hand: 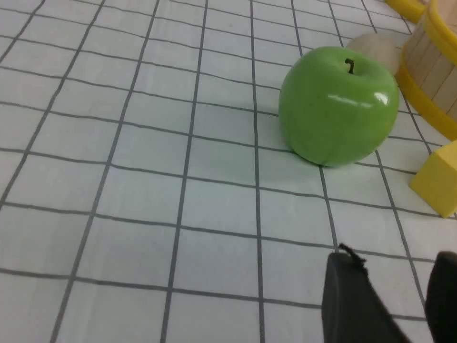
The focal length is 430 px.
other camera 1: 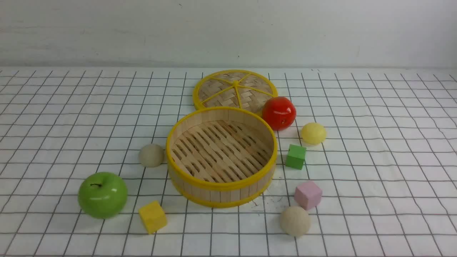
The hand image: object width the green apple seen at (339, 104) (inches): 3.0
